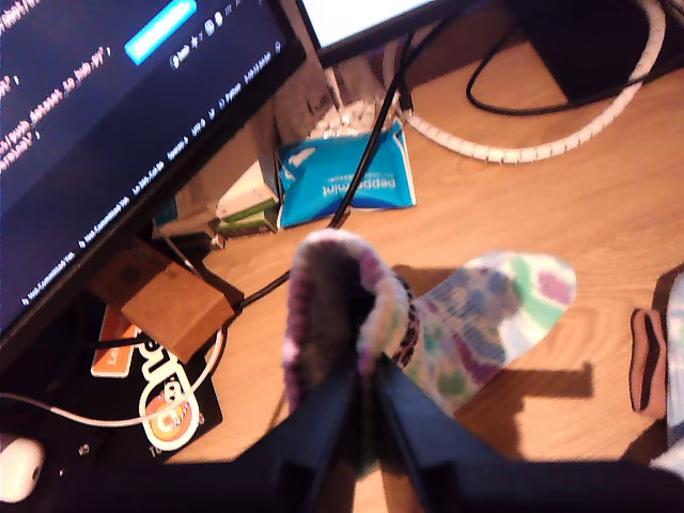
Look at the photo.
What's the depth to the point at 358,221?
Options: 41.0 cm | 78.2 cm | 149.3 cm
41.0 cm
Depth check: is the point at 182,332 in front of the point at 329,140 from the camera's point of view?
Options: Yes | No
Yes
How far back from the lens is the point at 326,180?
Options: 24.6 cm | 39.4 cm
39.4 cm
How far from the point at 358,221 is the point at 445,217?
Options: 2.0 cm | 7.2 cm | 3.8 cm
7.2 cm
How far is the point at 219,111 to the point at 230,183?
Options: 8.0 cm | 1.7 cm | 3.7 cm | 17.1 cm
8.0 cm
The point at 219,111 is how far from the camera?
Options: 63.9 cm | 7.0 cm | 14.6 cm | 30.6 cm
30.6 cm
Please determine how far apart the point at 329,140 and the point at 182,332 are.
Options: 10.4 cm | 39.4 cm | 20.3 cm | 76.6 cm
20.3 cm
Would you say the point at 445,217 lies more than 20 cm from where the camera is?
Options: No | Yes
Yes
